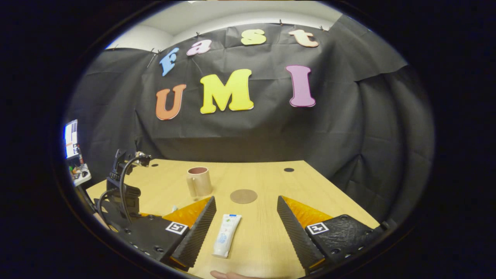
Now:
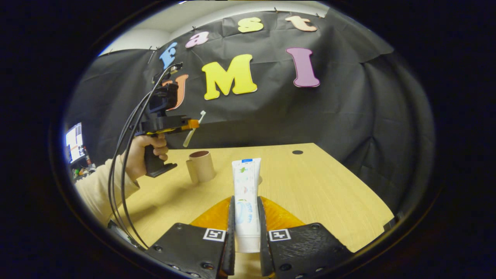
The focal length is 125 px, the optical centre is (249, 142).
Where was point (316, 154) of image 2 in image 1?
[305, 171]
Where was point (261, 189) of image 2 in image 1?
[257, 203]
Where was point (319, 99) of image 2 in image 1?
[312, 119]
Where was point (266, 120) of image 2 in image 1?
[260, 138]
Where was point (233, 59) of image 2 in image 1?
[232, 73]
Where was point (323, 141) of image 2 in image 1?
[313, 159]
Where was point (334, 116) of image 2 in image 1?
[325, 135]
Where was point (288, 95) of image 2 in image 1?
[283, 114]
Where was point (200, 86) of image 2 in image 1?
[197, 98]
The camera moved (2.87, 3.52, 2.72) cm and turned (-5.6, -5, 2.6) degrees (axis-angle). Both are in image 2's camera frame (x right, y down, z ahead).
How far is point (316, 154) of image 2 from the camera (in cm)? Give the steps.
Match in image 1: (305, 171)
Lens distortion: too large to triangulate
Depth ≈ 50.5 cm
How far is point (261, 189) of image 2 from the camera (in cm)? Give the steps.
Match in image 1: (257, 203)
Lens distortion: too large to triangulate
Depth ≈ 31.7 cm
